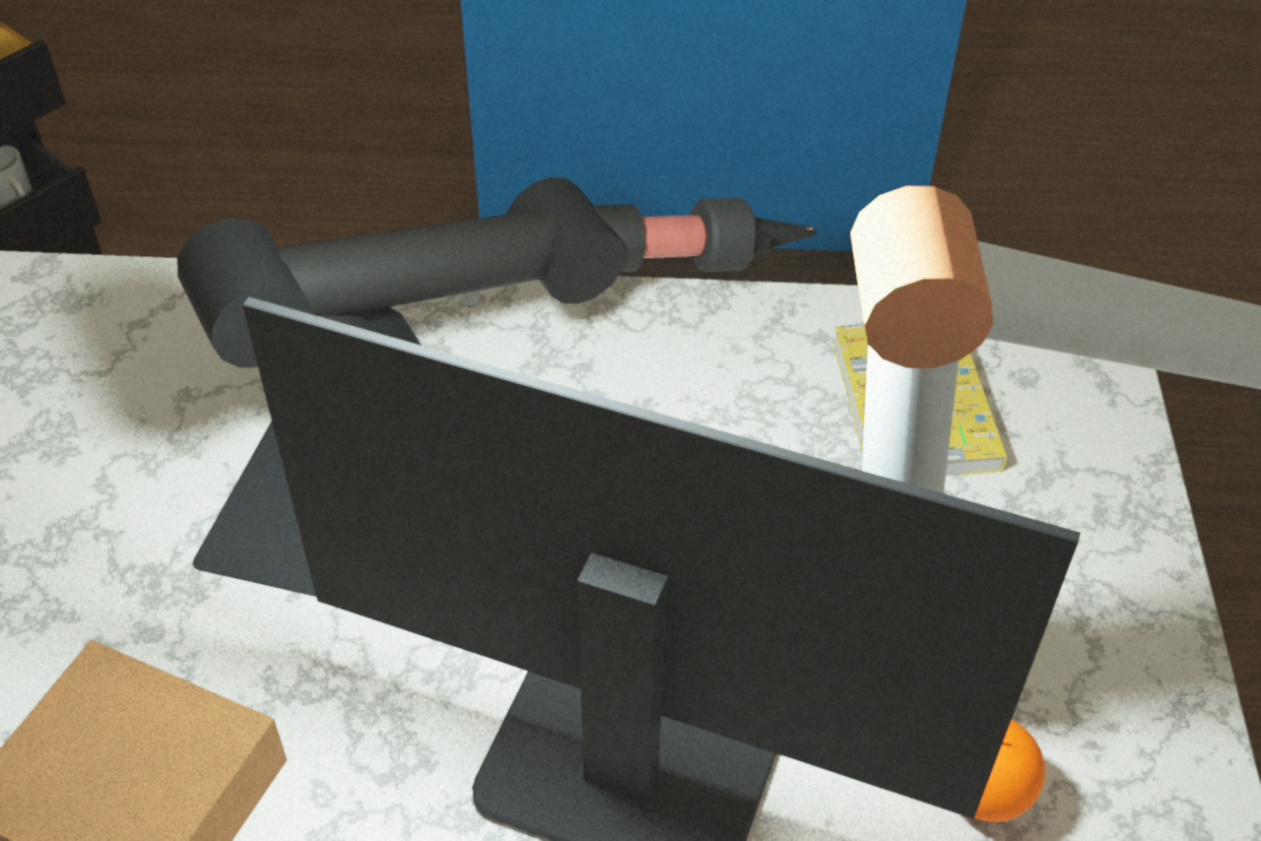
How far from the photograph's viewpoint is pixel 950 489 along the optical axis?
1.427 m

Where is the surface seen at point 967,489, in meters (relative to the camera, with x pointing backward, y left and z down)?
(-1.427, -0.319, 0.066)

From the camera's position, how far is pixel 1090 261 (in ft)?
8.701

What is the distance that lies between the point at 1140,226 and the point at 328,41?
1.634 meters

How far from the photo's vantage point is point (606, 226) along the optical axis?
1.407 meters

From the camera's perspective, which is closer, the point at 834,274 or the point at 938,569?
the point at 938,569

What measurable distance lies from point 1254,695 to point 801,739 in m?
1.218

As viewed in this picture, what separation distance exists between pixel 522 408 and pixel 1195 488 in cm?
165.8

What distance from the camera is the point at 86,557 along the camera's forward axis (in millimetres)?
1365

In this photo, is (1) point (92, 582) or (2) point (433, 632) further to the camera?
(1) point (92, 582)

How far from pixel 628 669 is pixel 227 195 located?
193.2cm

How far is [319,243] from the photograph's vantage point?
1261mm

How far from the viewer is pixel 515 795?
47.17 inches

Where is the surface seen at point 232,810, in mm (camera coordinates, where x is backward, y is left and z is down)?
(-1163, 308, 301)

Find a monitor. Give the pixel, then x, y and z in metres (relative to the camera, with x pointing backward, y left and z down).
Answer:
[671, 584], at (-1.018, -0.028, 0.111)

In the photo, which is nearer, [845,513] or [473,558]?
[845,513]

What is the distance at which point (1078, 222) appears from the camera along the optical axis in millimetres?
2723

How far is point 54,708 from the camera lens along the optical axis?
118.4 centimetres
